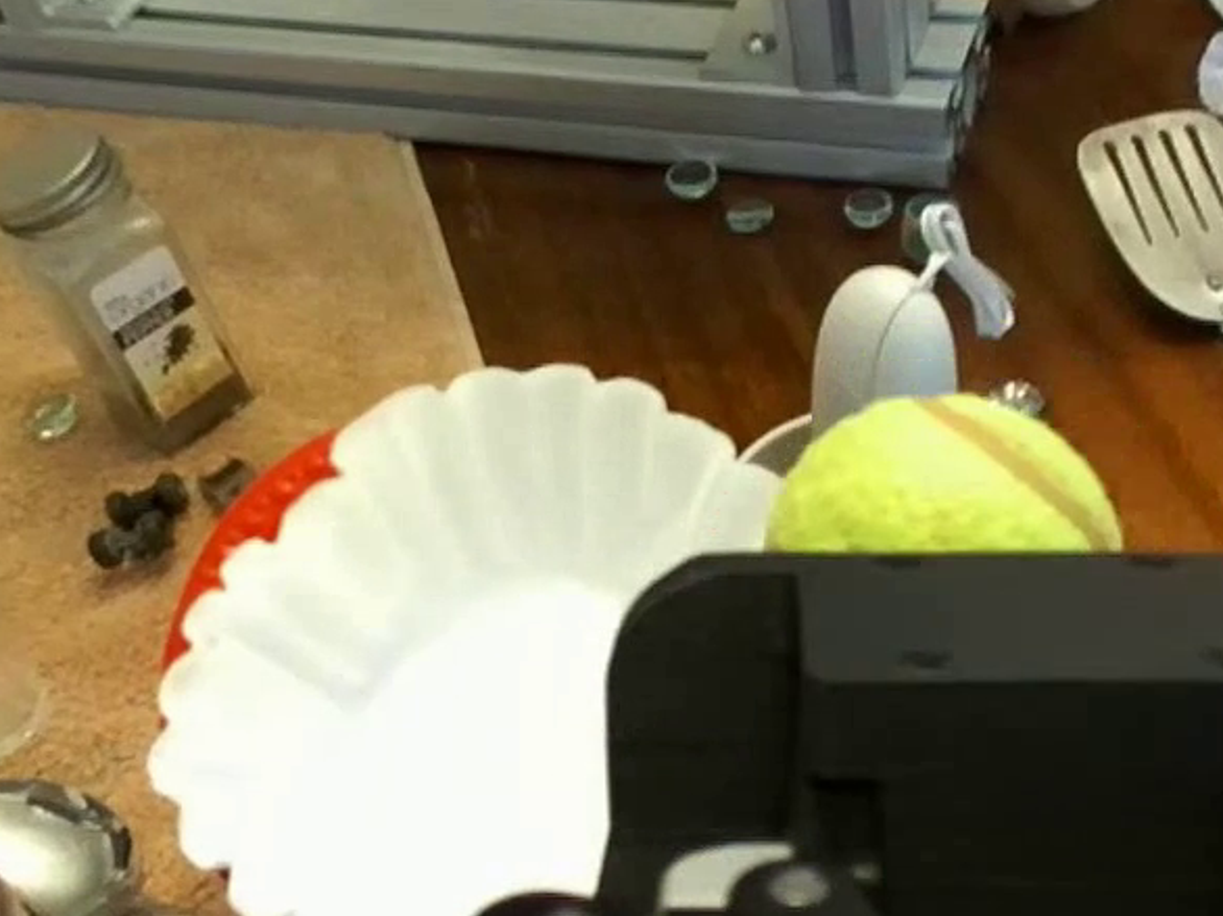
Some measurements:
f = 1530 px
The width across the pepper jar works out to 4.6 centimeters.
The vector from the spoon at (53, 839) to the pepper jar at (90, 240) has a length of 19.1 centimeters.
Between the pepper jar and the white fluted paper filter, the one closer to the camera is the white fluted paper filter.
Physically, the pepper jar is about 11.0 centimeters in length.
